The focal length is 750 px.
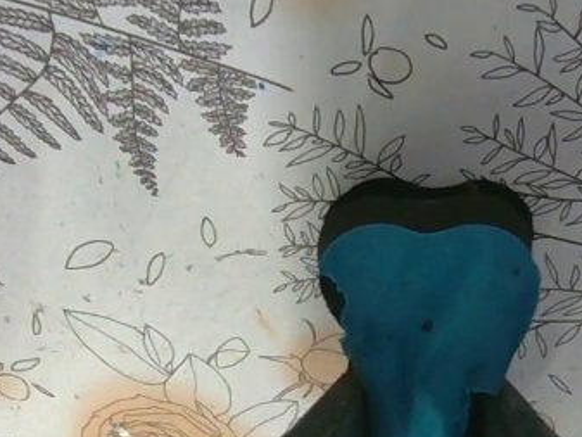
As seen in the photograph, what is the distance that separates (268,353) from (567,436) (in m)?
0.068

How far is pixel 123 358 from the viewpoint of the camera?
170 mm

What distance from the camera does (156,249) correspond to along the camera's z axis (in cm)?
15.4

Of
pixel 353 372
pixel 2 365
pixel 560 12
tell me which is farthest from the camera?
pixel 2 365

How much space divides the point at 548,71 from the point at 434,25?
0.79 inches

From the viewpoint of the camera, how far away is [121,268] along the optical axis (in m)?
0.158

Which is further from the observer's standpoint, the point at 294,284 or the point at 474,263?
the point at 294,284

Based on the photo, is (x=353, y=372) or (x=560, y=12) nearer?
(x=560, y=12)

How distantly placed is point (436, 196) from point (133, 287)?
6.5 cm

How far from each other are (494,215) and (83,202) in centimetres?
7.8

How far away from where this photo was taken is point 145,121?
14.1 centimetres

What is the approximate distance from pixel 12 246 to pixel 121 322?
0.025 m

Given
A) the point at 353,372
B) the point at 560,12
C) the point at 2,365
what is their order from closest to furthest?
1. the point at 560,12
2. the point at 353,372
3. the point at 2,365

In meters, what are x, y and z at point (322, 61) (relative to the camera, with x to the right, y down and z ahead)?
(0.006, -0.026, 0.128)

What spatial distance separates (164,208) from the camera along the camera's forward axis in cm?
14.9

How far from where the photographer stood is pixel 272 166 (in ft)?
0.458

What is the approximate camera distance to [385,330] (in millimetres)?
127

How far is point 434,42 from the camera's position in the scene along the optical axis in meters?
0.122

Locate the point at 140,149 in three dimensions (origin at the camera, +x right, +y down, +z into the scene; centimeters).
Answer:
(-2.6, -1.2, 14.4)

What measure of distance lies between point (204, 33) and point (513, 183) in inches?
2.28

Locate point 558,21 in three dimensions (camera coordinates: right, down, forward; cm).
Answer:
(4.2, -3.1, 11.6)

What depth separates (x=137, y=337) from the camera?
16.7 centimetres

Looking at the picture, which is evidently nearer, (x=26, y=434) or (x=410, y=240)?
(x=410, y=240)
